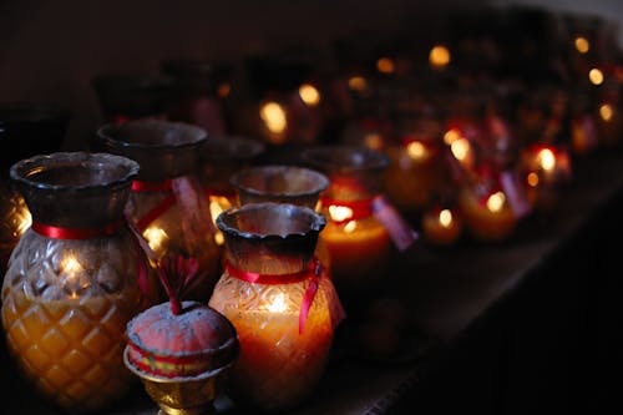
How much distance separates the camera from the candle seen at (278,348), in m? 0.900 m
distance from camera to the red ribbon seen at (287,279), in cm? 89.1 cm
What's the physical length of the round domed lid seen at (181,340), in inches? 3.1 in
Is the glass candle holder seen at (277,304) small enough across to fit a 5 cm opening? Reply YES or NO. NO
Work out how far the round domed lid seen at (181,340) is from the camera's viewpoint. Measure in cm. 81.8 cm
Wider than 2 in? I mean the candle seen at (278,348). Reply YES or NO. YES
